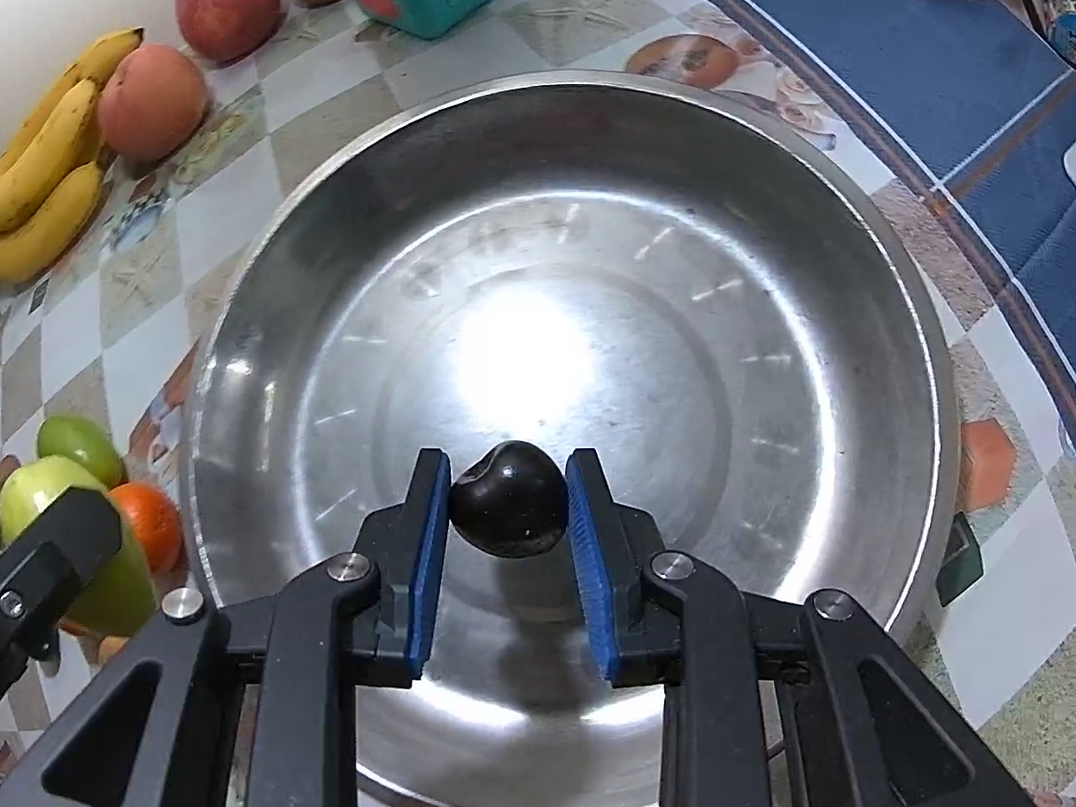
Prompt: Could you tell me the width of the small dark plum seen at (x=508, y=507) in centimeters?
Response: Width-wise, the small dark plum seen at (x=508, y=507) comes in at 2.6 centimeters.

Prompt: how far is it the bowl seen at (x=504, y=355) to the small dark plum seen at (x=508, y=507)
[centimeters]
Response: A straight line from the bowl seen at (x=504, y=355) to the small dark plum seen at (x=508, y=507) would be 7.0 centimeters long.

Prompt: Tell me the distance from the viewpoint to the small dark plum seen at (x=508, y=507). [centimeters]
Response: The z-distance from the camera to the small dark plum seen at (x=508, y=507) is 11.3 centimeters.

